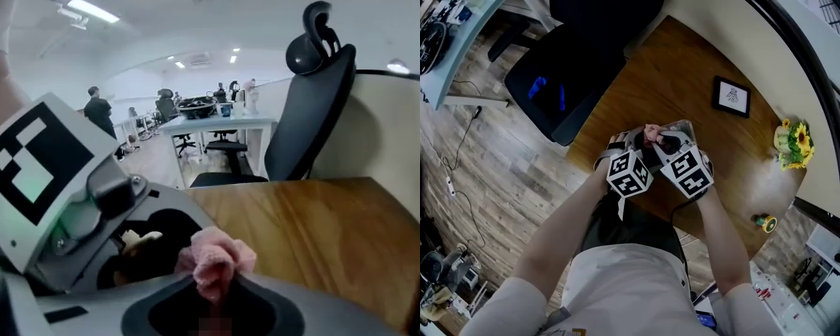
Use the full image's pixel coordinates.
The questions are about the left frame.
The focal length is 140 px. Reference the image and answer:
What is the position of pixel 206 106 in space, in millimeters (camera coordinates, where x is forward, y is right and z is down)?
(1037, -26, -453)

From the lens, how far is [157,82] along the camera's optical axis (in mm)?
4879

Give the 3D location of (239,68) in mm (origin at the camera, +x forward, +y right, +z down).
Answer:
(4223, 891, -3256)

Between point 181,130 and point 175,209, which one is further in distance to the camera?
point 181,130

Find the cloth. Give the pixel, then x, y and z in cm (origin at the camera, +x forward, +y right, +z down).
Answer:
(215,256), at (7.6, 0.3, 5.4)

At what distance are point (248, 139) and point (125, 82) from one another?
4256 mm

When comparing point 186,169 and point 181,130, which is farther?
point 186,169

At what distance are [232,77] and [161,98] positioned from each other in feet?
9.395

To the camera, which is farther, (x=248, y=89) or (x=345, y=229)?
(x=248, y=89)

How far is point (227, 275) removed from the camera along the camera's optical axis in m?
0.076

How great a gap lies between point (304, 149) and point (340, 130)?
24.0 centimetres

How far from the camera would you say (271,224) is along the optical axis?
17.2 centimetres

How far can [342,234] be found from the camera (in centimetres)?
13.3

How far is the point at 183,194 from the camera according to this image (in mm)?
129

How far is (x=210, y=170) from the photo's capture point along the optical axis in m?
2.075

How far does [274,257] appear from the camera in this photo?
129mm

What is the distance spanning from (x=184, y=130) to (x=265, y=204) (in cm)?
88.8

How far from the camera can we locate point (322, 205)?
0.618 ft
